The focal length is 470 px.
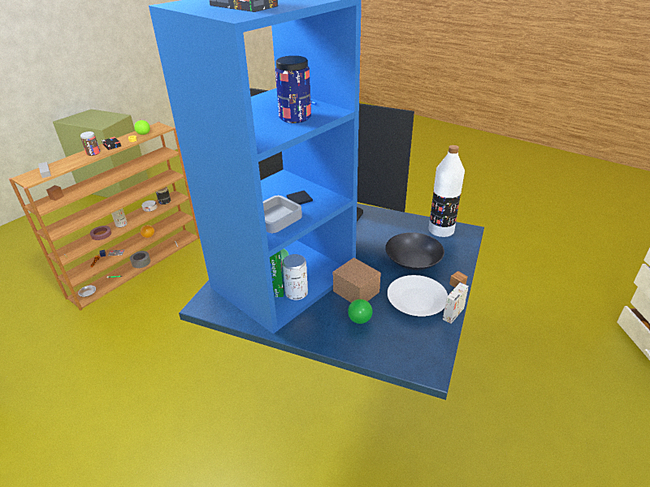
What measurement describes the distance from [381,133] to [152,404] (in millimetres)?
1605

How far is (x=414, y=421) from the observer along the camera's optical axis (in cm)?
205.9

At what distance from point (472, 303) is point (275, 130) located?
6.299 ft

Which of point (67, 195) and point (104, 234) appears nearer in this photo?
point (67, 195)

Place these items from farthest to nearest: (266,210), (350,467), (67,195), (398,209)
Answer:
(67,195), (350,467), (398,209), (266,210)

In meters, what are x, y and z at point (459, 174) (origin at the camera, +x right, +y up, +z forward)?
(0.421, 0.217, 1.477)

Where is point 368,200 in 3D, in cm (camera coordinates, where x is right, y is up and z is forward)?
(14.9, 14.6, 161.4)

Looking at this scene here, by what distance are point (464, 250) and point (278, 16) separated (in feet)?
3.194

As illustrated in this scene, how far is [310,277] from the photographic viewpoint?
1429 millimetres

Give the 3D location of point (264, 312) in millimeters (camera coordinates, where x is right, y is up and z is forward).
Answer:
(-160, -181, 1248)

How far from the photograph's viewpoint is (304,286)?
4.370ft

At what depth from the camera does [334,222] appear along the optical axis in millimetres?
1405

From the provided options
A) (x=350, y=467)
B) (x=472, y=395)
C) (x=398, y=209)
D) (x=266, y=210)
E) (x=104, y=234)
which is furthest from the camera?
(x=104, y=234)

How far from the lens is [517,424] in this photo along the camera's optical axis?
2036 mm

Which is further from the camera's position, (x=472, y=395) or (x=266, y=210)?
(x=472, y=395)

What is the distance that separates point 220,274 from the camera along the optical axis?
1.334 meters

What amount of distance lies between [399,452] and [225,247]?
1246mm

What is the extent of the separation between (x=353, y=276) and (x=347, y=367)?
10.37 inches

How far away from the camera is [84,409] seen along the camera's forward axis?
214.4 centimetres

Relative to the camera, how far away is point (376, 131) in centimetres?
145.6

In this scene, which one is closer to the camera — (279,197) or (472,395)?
(279,197)

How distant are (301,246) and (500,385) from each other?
1.281 meters

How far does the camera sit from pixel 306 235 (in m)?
1.535
